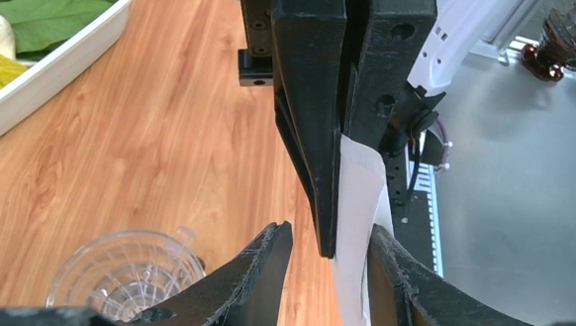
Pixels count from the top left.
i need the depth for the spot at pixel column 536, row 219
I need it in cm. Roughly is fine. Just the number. 62
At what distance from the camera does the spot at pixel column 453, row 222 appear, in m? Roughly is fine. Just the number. 0.59
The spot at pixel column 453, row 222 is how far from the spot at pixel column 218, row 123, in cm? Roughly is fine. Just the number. 36
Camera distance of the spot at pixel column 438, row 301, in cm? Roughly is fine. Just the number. 8
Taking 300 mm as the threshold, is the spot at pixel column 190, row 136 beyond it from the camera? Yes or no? Yes.
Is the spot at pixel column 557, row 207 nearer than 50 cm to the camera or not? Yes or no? No.
